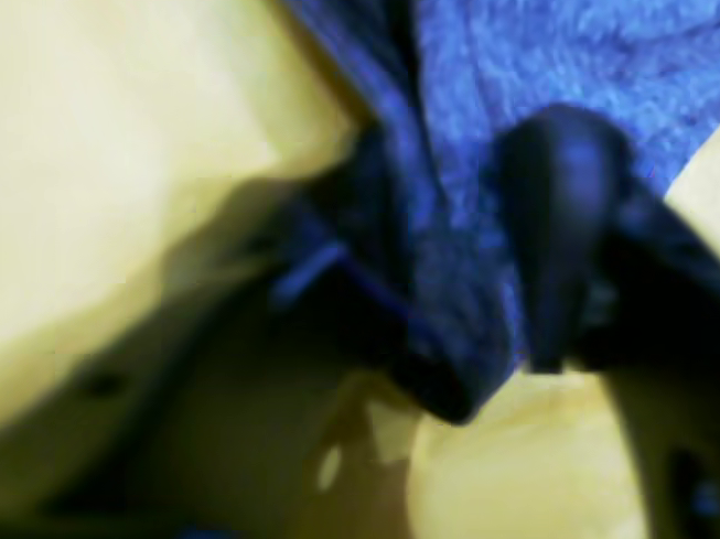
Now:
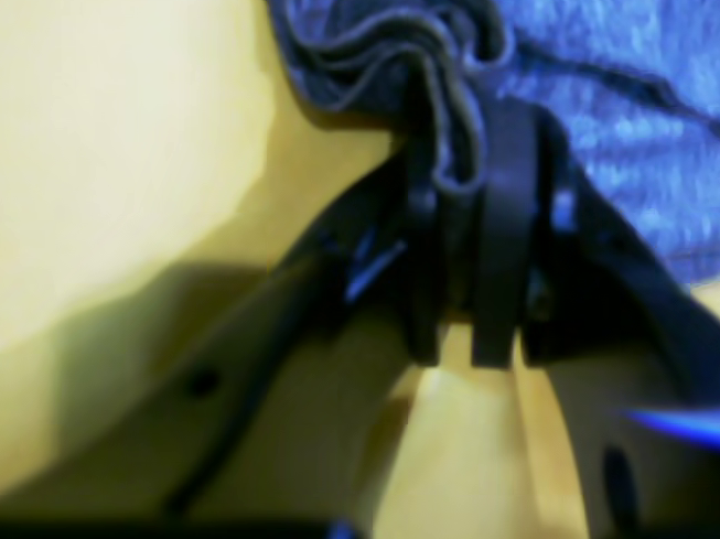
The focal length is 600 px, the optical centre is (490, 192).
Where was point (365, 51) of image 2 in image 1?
moved
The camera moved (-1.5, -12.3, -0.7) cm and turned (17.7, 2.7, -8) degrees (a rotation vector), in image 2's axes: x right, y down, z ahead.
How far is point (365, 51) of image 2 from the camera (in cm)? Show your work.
In image 1: it moved, so can't triangulate
Estimated depth ≈ 10.8 cm
